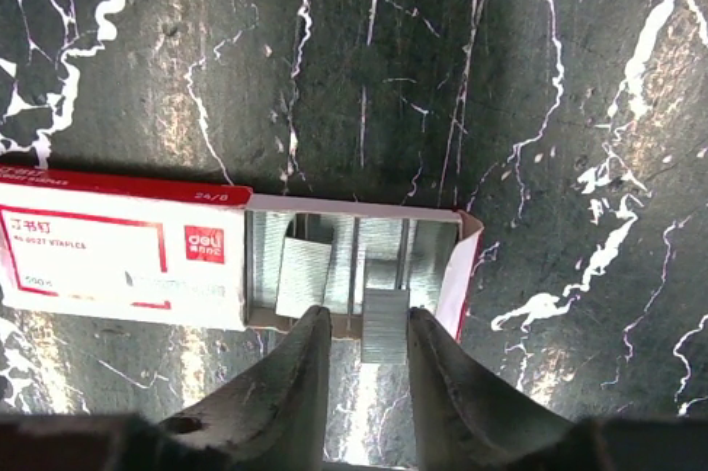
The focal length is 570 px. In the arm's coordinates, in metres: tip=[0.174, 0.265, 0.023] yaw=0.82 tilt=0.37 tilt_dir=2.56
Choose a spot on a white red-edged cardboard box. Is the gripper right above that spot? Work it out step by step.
White red-edged cardboard box: at (92, 244)
Spot straight below the gripper: (373, 309)
Offset right in the image ≈ -0.071 m
Offset up in the image ≈ 0.022 m
Image right, in the arm's axes = (cos(yaw), sin(yaw)) = (cos(0.82), sin(0.82)) = (0.682, 0.731)
Image up, in the arm's axes = (-sin(yaw), cos(yaw)) = (-0.731, 0.682)
Move = offset right × image right + offset up × image up = -0.071 × (0.682, 0.731) + 0.022 × (-0.731, 0.682) = (-0.065, -0.037) m
New position = tip + move = (0.174, 0.265) + (-0.065, -0.037) = (0.109, 0.228) m
Length of the move = √((-0.065)² + (-0.037)²) = 0.075 m
Lined up (within 0.02 m)? 0.075 ≥ 0.02, so no
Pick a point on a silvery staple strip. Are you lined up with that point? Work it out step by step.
Silvery staple strip: at (306, 259)
Spot straight below the gripper: (373, 309)
Offset right in the image ≈ -0.017 m
Offset up in the image ≈ 0.015 m
Image right, in the arm's axes = (cos(yaw), sin(yaw)) = (cos(0.82), sin(0.82)) = (0.682, 0.731)
Image up, in the arm's axes = (-sin(yaw), cos(yaw)) = (-0.731, 0.682)
Move = offset right × image right + offset up × image up = -0.017 × (0.682, 0.731) + 0.015 × (-0.731, 0.682) = (-0.023, -0.002) m
New position = tip + move = (0.174, 0.265) + (-0.023, -0.002) = (0.151, 0.263) m
Length of the move = √((-0.023)² + (-0.002)²) = 0.023 m
Lined up (within 0.02 m)? 0.023 ≥ 0.02, so no
